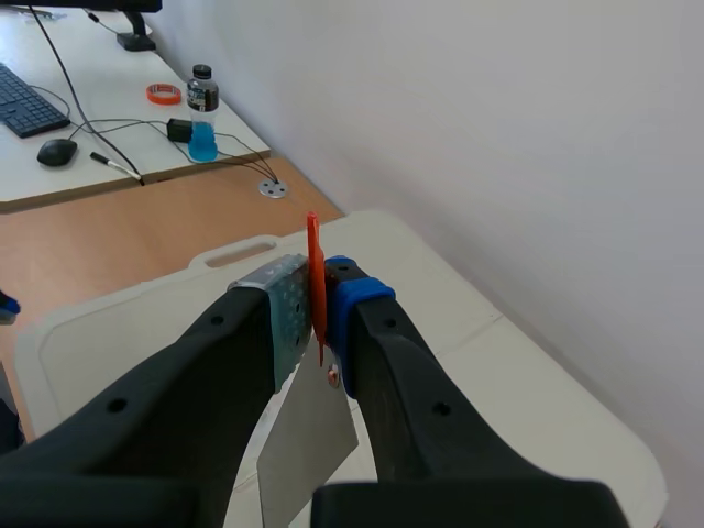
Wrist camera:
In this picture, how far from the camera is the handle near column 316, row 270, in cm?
about 11.9cm
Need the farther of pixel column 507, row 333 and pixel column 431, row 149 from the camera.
pixel column 431, row 149
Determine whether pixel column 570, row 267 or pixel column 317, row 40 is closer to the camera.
pixel column 570, row 267
